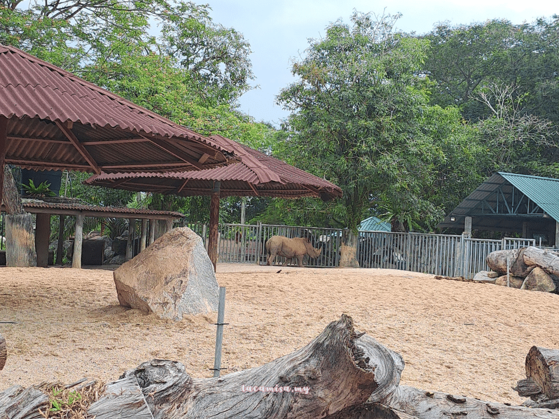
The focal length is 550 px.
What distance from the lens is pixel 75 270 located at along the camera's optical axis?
11.7 m

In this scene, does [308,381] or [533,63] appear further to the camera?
[533,63]

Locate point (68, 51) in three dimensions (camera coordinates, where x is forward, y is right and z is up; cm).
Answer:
(1728, -657, 492)

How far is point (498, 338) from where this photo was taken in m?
7.44

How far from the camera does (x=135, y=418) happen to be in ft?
7.03

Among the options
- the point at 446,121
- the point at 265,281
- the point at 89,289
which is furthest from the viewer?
the point at 446,121

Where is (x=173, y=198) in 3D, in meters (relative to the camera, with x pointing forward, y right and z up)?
(18.90, -3.63, 0.38)

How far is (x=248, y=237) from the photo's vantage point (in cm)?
2057

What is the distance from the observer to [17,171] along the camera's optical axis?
16.3 meters

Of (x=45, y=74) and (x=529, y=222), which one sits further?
(x=529, y=222)

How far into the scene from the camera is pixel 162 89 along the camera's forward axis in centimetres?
1762

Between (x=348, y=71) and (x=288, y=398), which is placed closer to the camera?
(x=288, y=398)

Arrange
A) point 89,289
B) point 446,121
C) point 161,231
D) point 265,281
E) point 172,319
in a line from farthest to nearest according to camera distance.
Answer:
1. point 446,121
2. point 161,231
3. point 265,281
4. point 89,289
5. point 172,319

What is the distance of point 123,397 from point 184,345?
11.9 ft

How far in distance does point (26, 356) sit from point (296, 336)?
302cm

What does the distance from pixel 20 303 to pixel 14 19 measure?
11.7 meters

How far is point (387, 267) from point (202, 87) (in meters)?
12.0

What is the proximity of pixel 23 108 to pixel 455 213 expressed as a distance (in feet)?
66.3

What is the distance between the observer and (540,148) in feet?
98.0

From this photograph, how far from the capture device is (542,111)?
31254 millimetres

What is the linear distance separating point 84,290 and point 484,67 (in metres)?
32.6

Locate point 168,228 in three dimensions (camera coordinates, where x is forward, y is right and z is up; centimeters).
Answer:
(1531, -307, -53)

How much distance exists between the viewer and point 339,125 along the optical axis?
19.6 m
